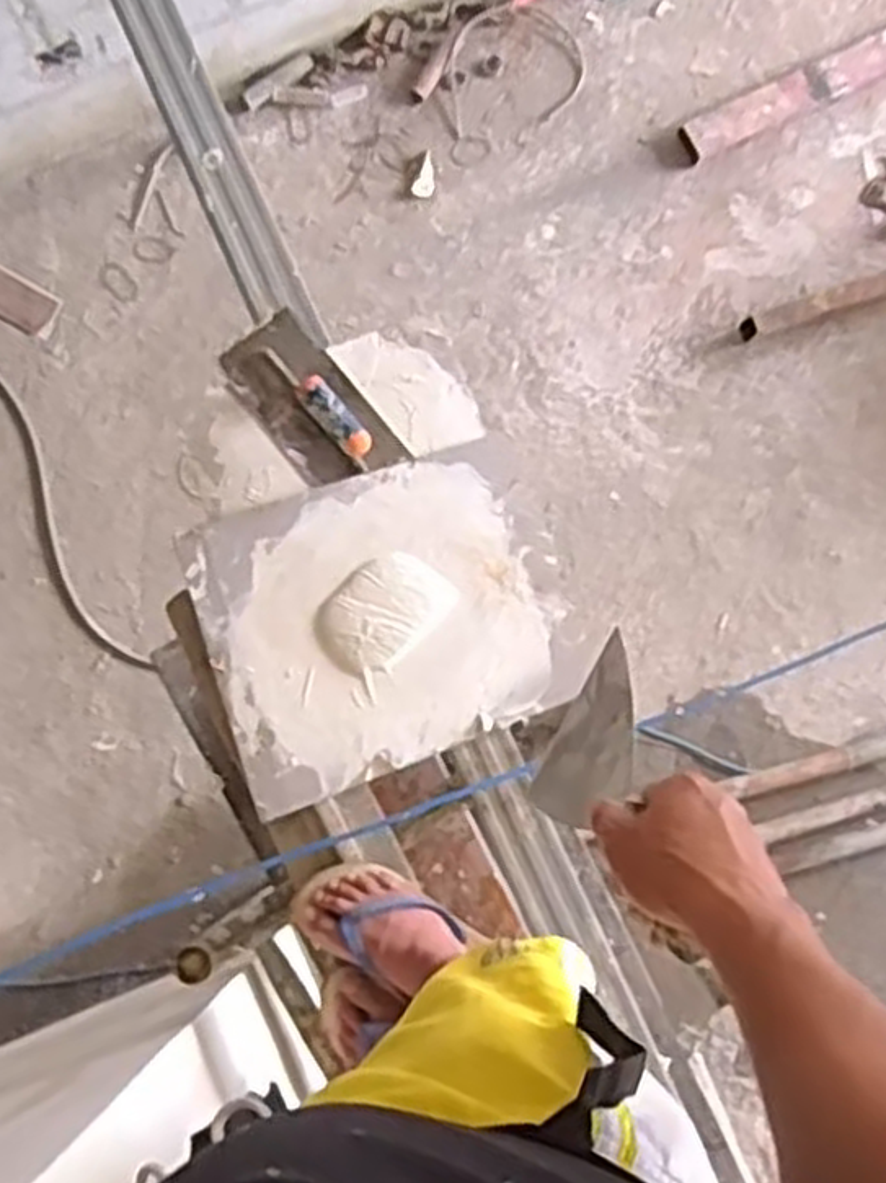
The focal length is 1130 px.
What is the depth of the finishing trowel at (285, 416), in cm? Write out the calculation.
Edge pixels: (252, 329), (373, 471)
Real span ~ 23.3 cm
Span in the image = sqrt((373 - 252)**2 + (471 - 329)**2) = 187 px
Depth = focal length * real span / span in the image = 1130 * 23.3 / 187 = 140.8 cm
